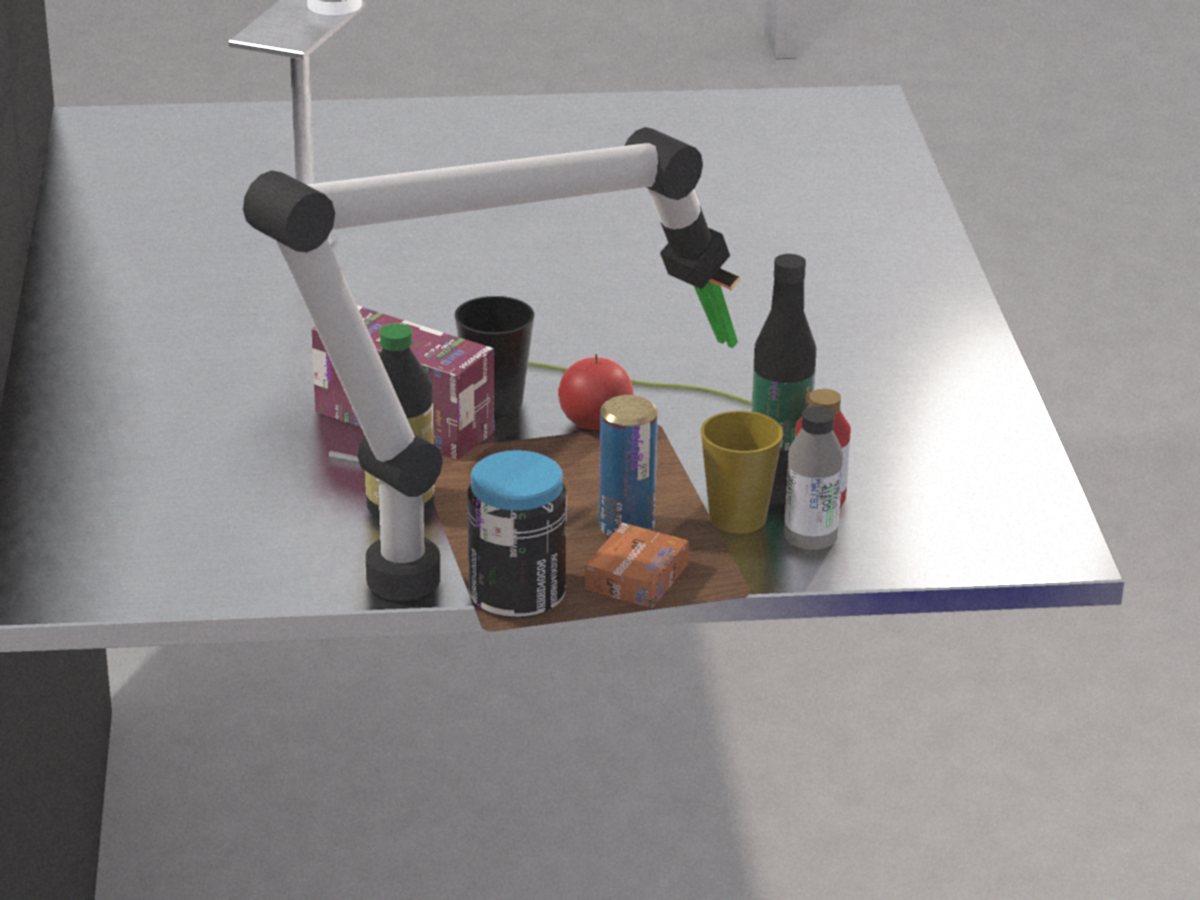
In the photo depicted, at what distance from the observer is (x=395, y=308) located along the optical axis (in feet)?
10.024

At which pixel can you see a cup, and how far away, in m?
[739, 468], 2.629 m

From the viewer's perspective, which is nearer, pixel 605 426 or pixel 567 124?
pixel 605 426

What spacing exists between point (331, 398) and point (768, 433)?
1.517ft

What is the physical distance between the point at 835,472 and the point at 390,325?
436mm

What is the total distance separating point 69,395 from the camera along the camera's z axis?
288.6cm

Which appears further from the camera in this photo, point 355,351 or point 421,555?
point 421,555

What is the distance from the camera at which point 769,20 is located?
6.055m

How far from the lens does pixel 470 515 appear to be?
2.521m

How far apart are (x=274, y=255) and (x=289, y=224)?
0.882 m

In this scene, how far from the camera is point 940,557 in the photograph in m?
2.648

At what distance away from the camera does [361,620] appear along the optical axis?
2.563 metres

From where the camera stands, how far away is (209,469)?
2.766 metres

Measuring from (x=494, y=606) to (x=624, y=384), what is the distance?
35.7 centimetres

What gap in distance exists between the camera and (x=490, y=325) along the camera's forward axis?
113.32 inches

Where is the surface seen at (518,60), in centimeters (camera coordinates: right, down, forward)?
(-17.3, -82.7, 598.3)

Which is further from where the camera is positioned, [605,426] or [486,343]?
[486,343]

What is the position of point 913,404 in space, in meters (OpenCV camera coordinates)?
(0.322, -0.047, 2.892)
